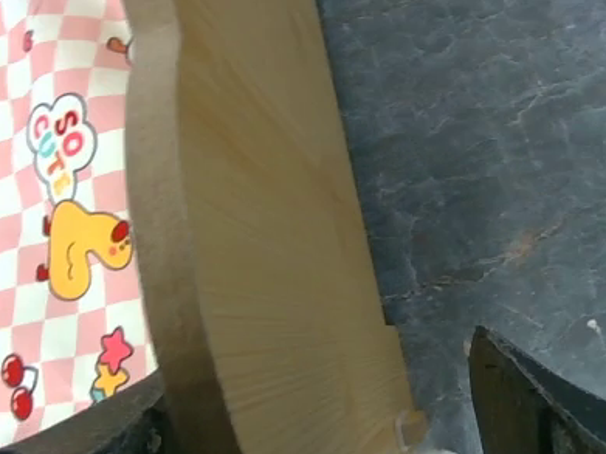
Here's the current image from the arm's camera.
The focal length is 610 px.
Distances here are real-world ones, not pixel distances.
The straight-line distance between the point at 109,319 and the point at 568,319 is 23.2 cm.
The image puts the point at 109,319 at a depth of 22.6 cm.
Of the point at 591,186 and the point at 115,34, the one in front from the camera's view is the point at 115,34.
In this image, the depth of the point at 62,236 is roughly 24.8 cm.
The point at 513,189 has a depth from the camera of 33.4 cm.
